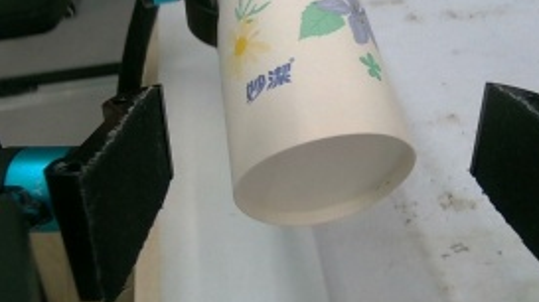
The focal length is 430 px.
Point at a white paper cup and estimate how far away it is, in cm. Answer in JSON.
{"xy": [318, 139], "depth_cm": 10.4}
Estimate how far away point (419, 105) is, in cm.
31.8
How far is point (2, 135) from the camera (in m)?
1.273
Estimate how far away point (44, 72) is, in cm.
144.8
